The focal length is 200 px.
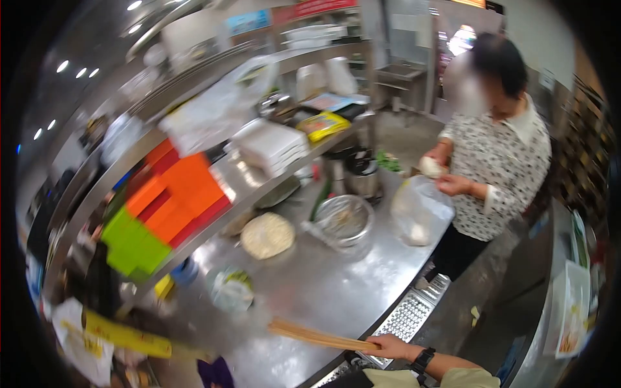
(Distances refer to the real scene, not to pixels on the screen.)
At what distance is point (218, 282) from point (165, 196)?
1.172 feet

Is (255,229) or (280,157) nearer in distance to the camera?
(280,157)

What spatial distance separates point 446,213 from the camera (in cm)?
55.8

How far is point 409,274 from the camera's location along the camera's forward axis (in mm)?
594

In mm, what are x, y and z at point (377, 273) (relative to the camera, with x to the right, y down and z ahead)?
(195, 248, 611)

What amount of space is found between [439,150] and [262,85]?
2.028ft

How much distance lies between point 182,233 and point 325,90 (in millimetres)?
803

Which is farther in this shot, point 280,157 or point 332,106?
point 332,106

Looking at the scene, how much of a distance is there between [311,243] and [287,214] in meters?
0.175

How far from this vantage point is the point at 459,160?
59.7 cm

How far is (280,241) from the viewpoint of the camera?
68.6 centimetres

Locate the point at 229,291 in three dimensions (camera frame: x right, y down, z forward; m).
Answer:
(-0.286, 0.299, 0.544)

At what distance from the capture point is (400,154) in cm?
201.1

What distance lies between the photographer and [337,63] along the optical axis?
72.5 centimetres

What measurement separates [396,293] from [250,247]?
0.528 m

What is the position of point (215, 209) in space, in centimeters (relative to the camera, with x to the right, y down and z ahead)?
(-27.8, 2.9, 48.7)

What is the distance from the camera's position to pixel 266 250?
66.9 cm

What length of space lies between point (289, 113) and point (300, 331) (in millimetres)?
710

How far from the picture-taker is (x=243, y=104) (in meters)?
0.297

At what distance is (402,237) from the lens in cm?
66.6
